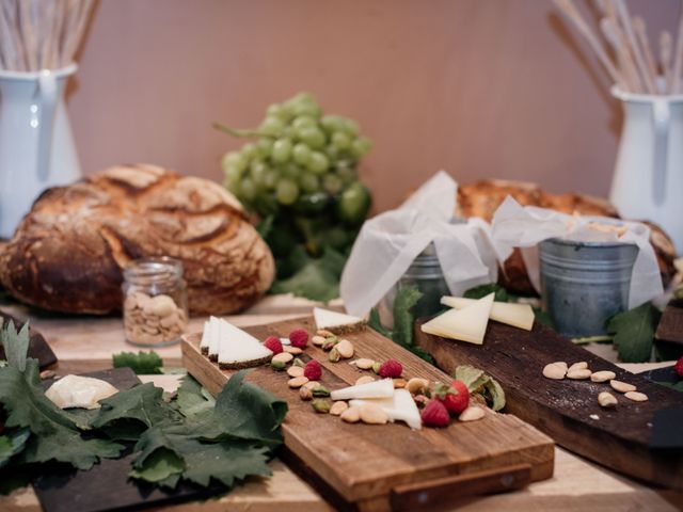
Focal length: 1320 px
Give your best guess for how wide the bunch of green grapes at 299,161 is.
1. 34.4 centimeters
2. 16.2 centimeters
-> 2. 16.2 centimeters
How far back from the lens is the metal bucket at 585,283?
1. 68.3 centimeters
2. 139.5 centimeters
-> 2. 139.5 centimeters
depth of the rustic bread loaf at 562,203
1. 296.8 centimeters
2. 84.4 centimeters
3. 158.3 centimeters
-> 3. 158.3 centimeters
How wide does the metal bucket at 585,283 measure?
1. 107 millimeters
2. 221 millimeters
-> 1. 107 millimeters
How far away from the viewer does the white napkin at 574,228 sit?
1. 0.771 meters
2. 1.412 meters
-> 2. 1.412 meters
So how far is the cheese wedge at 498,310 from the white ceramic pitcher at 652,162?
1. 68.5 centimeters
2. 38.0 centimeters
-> 2. 38.0 centimeters
